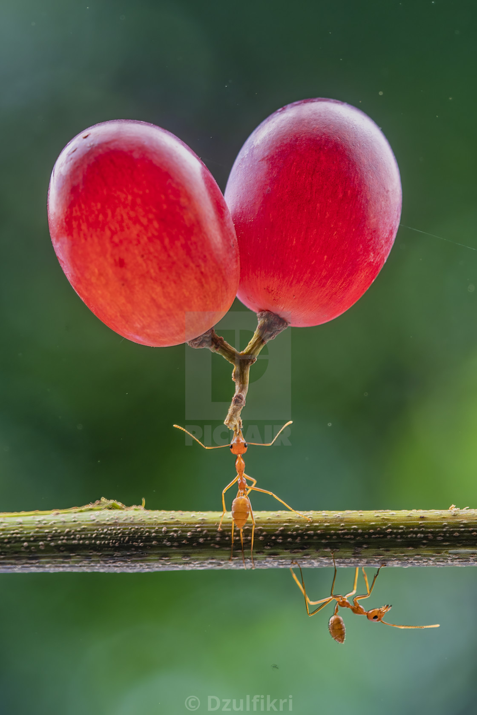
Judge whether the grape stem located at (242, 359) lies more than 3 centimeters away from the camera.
yes

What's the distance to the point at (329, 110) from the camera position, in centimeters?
6.4 centimeters

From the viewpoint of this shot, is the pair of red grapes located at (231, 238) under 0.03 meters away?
no

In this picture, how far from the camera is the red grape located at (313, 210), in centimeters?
6.1 centimeters

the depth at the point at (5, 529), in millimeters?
69 millimeters

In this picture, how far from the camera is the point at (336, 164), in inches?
2.4 inches

